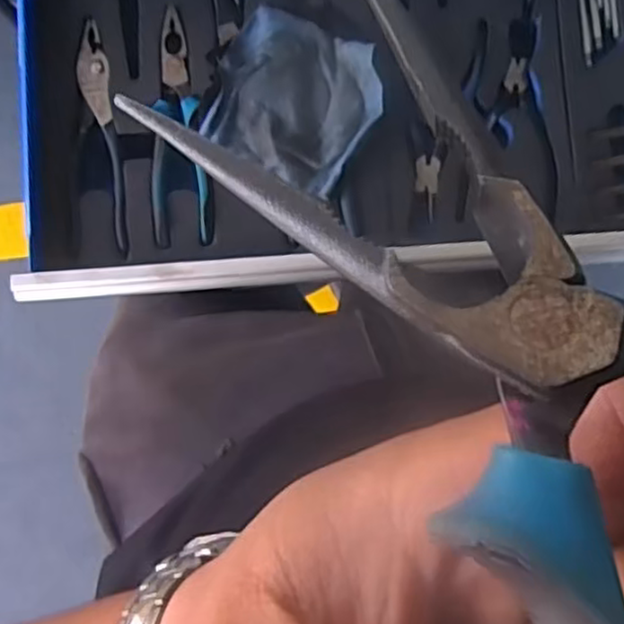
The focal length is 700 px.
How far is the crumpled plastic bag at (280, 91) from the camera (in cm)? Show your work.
Opposite edges: (221, 54), (365, 134)
Real span parallel to the image plane: about 13.3 cm
Span in the image = sqrt((365 - 221)^2 + (134 - 54)^2) = 165 px
Depth = focal length * real span / span in the image = 700 * 13.3 / 165 = 56.4 cm
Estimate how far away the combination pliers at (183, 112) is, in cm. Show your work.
Opposite edges: (184, 29), (199, 241)
Real span parallel to the image plane: about 17.6 cm
Span in the image = sqrt((199 - 184)^2 + (241 - 29)^2) = 213 px
Depth = focal length * real span / span in the image = 700 * 17.6 / 213 = 57.8 cm
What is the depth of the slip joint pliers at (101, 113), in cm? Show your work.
Opposite edges: (92, 18), (123, 257)
Real span parallel to the image plane: about 20.4 cm
Span in the image = sqrt((123 - 92)^2 + (257 - 18)^2) = 241 px
Depth = focal length * real span / span in the image = 700 * 20.4 / 241 = 59.3 cm
